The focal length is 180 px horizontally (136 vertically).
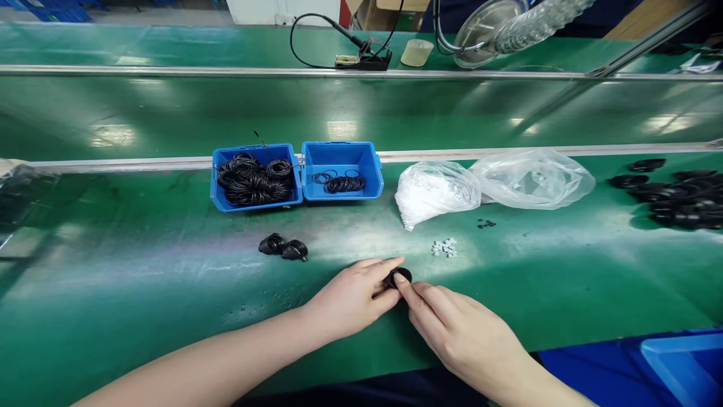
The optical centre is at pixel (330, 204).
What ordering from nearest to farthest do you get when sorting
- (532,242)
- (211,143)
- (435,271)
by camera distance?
1. (435,271)
2. (532,242)
3. (211,143)

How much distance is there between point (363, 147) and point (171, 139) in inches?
69.33

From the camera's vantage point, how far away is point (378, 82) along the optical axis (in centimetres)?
58.5

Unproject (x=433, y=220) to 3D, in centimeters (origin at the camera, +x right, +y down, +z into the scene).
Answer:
(17.8, 3.7, 30.9)

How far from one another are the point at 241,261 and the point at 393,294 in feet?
0.69

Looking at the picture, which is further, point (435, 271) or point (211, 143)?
point (211, 143)

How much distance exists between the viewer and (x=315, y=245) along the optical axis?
0.27 m

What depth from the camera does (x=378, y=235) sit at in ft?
0.95

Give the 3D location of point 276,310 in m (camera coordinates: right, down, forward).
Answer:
(-0.069, 0.181, 0.231)

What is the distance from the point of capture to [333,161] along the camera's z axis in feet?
1.12

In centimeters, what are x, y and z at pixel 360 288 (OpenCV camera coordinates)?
(3.2, 11.6, 18.7)

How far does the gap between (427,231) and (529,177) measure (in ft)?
0.81

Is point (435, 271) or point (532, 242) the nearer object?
point (435, 271)

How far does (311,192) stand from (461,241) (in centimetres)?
27.0

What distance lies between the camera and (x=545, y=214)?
337mm

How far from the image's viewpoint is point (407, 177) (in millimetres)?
277

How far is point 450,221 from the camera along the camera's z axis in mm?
310

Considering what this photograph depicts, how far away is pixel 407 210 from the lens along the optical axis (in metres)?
0.29

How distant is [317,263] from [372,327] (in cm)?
12.1

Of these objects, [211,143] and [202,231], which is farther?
[211,143]

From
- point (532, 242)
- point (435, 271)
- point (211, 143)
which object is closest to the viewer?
point (435, 271)

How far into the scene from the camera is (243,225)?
28.9 cm

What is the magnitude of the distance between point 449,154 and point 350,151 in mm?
230
